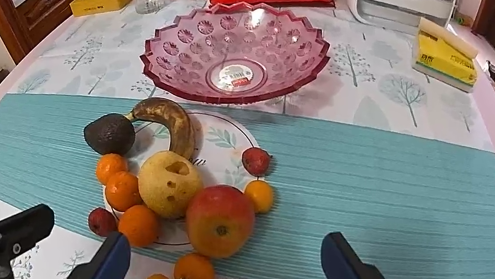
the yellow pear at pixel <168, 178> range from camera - 27 centimeters.
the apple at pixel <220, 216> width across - 6 centimeters.
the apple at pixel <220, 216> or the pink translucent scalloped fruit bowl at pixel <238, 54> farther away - The pink translucent scalloped fruit bowl.
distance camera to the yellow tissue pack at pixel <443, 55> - 38 centimeters.
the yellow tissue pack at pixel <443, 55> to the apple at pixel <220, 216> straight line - 49 centimeters.
